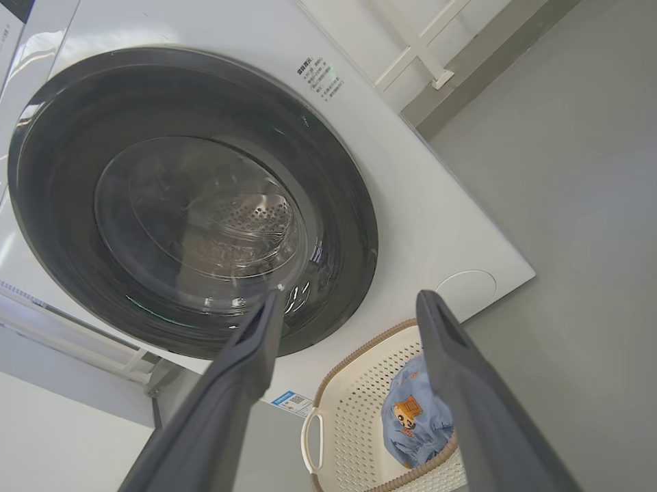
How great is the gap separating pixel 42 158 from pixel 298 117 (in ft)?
0.972

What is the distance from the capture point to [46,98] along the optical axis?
345mm

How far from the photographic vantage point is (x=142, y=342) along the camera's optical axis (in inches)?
22.04

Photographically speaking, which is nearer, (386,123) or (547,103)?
(386,123)

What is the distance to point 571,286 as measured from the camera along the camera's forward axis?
1.656 ft

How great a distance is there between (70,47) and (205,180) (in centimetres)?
19.6

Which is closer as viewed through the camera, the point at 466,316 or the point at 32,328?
the point at 466,316

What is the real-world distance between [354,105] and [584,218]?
0.454 m

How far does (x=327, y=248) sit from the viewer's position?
1.515 ft

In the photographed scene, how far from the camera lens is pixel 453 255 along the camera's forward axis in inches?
20.14

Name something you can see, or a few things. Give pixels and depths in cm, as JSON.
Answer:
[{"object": "clothes", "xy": [411, 419], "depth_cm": 44.6}, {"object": "basket", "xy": [350, 403], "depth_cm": 62.8}]

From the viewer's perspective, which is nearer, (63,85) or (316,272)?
(63,85)

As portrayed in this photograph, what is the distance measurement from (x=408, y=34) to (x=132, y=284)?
107.6cm

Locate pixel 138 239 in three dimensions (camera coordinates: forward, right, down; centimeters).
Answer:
(51.0, -28.3, -0.9)

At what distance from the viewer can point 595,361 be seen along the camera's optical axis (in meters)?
0.426

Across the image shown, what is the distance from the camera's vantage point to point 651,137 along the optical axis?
539 mm

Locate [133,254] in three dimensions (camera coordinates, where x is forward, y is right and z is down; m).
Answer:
(0.516, -0.294, 0.013)

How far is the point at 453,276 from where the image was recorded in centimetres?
53.5
